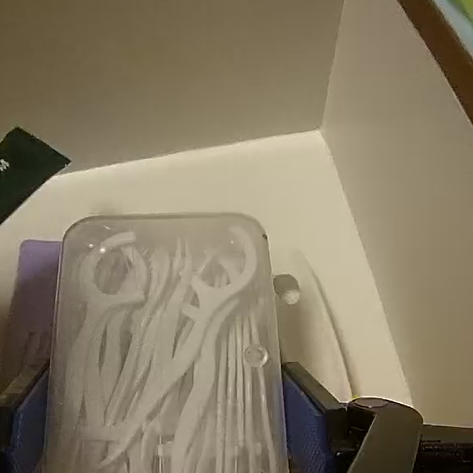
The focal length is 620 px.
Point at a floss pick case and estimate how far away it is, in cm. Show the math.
Location: (164, 374)
Edge pixels: (50, 382), (281, 374)
Size in the image = sqrt((281 - 50)^2 + (382 - 374)^2) = 231 px
Real size ≈ 5.0 cm
Depth = focal length * real size / size in the image = 620 * 5.0 / 231 = 13.4 cm
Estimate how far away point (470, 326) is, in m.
0.159
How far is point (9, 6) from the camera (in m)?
0.189
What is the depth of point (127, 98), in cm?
23.6
